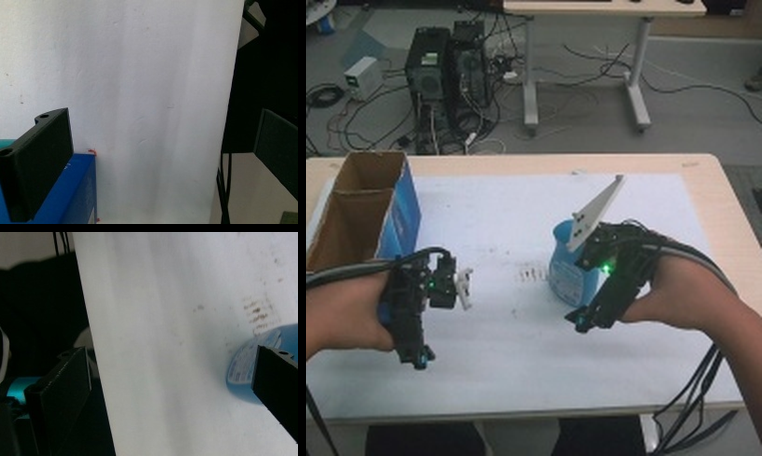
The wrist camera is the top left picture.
Operator: Can you tell if the spot at (218, 18) is closer to the camera than the spot at (247, 108)? True or false?
Robot: true
Operator: Using depth, how far is the spot at (63, 97) from the blue cardboard box at (74, 191)?
Robot: 3.8 inches
Operator: Quick one: depth of the blue cardboard box at (74, 191)?
Robot: 6.8 inches
Operator: Please give distance of the spot at (290, 128) from the spot at (97, 203).
Robot: 9.3 inches
Operator: Need depth of the spot at (290, 128) from the camera.
Robot: 3.1 inches
Operator: What's the camera depth reading for the spot at (63, 97)?
Robot: 8.4 inches
Operator: More than 5 inches between the camera and the spot at (178, 95)? True or false?
Robot: true
